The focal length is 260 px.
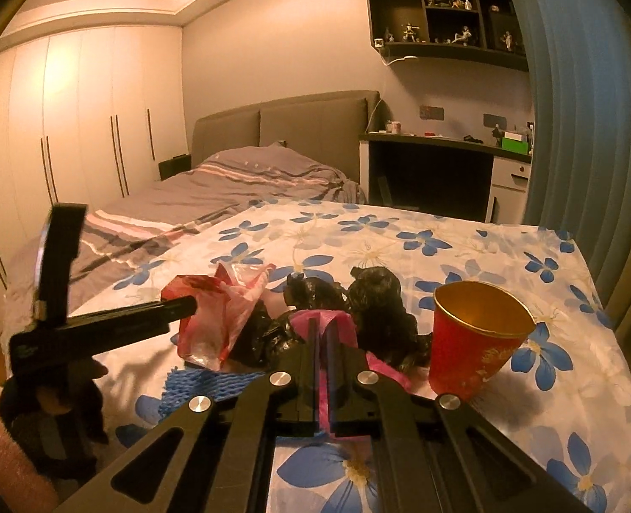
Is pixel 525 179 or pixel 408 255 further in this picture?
pixel 525 179

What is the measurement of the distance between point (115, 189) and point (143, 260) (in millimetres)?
2065

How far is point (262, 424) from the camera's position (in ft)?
0.196

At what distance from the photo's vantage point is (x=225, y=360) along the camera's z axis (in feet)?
0.665

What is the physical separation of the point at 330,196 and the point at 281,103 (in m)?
1.097

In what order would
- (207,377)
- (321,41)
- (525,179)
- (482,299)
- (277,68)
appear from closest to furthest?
(482,299)
(207,377)
(525,179)
(321,41)
(277,68)

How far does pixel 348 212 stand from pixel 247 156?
1.401 metres

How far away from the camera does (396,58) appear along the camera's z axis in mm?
1355

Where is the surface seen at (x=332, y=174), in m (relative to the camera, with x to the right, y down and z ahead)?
(0.102, -0.491, 1.508)

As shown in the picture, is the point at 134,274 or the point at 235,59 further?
the point at 235,59

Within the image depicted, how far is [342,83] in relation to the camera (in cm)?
164.2

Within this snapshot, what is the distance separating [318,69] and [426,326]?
6.789 feet

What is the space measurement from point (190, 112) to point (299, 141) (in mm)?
1649

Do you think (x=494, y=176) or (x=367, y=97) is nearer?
(x=494, y=176)

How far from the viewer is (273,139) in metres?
1.837

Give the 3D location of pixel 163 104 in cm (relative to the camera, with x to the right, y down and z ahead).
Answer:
(-166.9, -168.2, 216.5)

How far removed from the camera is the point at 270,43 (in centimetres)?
167.8

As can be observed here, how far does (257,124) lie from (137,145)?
137.5 centimetres

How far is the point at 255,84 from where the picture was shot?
6.300ft

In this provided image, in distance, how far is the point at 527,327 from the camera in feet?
0.436

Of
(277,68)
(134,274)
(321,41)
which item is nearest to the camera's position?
(134,274)

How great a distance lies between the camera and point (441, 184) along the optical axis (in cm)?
133.8

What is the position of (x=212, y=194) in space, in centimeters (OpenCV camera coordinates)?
(-58.6, -35.1, 137.9)
